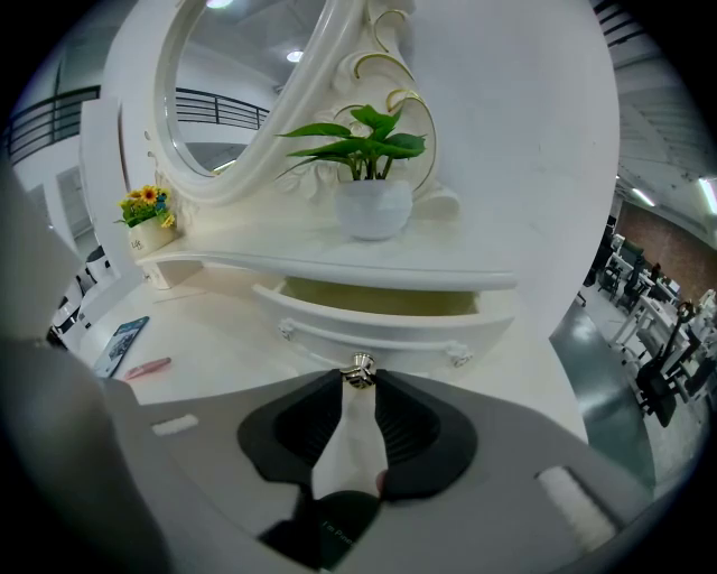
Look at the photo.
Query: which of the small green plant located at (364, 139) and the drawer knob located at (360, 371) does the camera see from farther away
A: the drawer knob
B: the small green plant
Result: A
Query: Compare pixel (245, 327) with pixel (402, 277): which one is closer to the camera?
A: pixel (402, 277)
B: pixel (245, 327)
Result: A
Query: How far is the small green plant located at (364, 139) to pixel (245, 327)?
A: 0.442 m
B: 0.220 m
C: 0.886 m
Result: B
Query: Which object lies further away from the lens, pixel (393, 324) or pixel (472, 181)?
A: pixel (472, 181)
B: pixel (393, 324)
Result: A
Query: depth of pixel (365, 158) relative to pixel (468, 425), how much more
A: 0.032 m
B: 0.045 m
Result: B
